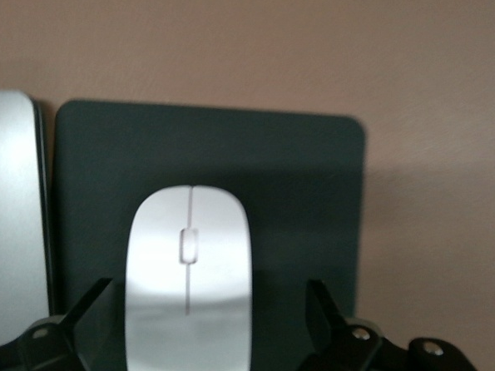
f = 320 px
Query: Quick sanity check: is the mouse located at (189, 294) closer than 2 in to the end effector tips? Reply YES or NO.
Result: YES
